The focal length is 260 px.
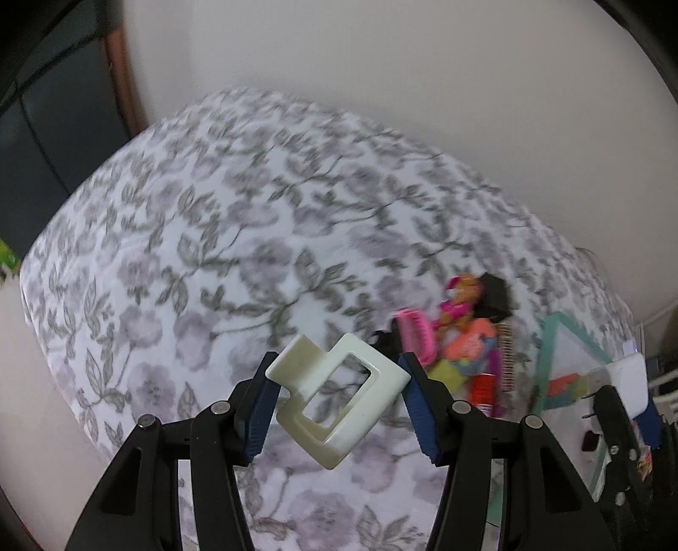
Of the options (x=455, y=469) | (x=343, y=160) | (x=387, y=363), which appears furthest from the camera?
(x=343, y=160)

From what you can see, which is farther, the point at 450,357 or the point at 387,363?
the point at 450,357

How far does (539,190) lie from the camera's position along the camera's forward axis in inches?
15.13

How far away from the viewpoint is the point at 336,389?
0.759 ft

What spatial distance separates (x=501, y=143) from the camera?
1.202 ft

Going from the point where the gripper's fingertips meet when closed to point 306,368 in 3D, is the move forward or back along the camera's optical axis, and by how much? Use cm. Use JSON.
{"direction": "back", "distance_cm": 2.8}

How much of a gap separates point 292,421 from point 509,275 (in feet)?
1.163

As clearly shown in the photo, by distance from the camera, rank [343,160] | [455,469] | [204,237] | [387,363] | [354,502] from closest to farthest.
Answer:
[455,469], [387,363], [354,502], [204,237], [343,160]

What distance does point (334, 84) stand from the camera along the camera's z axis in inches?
17.26

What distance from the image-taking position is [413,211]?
34.1 cm

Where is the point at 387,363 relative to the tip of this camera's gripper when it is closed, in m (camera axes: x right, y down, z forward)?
(0.020, -0.006, -0.030)

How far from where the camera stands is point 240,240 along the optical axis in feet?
0.946

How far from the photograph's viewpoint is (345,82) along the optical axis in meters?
0.425

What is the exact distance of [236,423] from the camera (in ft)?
0.223

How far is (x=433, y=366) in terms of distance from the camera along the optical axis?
0.804 ft

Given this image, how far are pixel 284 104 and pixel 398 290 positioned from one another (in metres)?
0.474

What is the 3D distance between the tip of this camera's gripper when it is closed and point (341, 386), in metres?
0.116

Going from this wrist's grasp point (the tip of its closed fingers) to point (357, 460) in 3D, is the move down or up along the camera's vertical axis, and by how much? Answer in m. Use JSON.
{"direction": "down", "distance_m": 0.121}

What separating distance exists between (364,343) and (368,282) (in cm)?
18.2

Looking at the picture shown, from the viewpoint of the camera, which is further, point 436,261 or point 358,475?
point 436,261

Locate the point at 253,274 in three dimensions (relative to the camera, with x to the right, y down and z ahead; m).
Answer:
(-0.091, -0.017, 0.271)

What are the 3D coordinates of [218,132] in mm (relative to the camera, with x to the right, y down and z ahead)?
(-225, -300, 389)

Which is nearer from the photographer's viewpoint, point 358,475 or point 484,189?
point 358,475

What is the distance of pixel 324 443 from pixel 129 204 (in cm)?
43.2

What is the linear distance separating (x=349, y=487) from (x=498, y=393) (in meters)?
0.182

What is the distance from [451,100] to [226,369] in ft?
1.813

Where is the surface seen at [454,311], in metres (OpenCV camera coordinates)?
(0.121, 0.021, 0.250)
